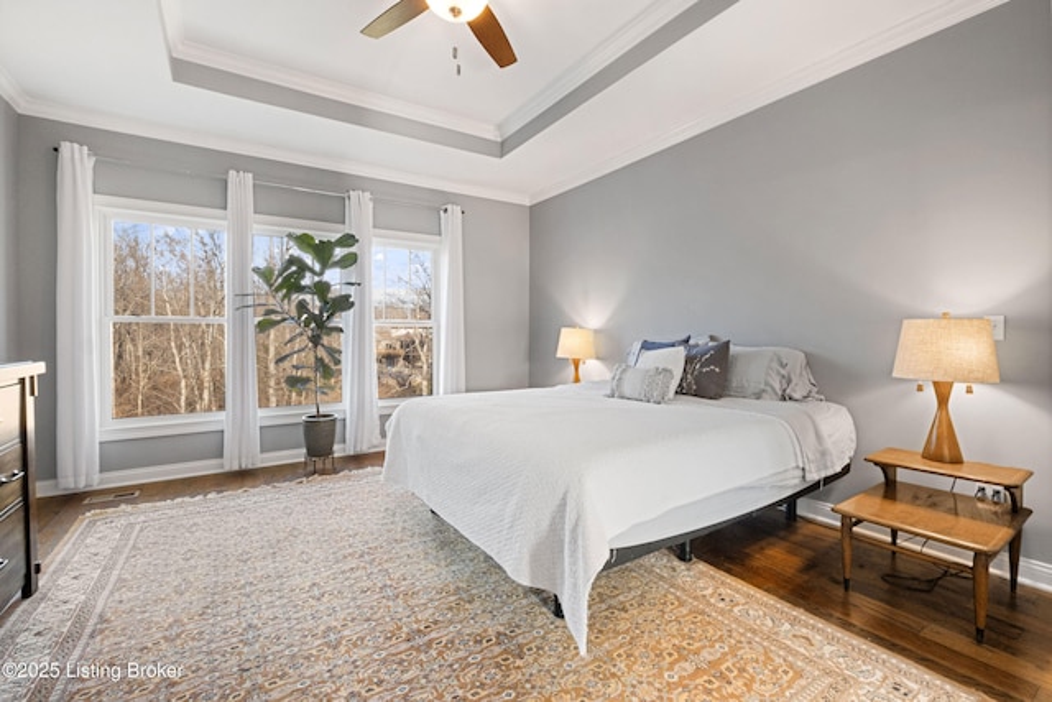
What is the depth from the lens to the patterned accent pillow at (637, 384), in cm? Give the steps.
Opposite edges: (610, 377), (672, 385)
Actual span across the view: about 37.3 cm
Span in pixels = sqrt((672 - 610)^2 + (385 - 377)^2) = 63 px
Focal length: about 460 px
Distance = focal length * actual span / span in pixels = 460 * 37.3 / 63 = 272.3 cm
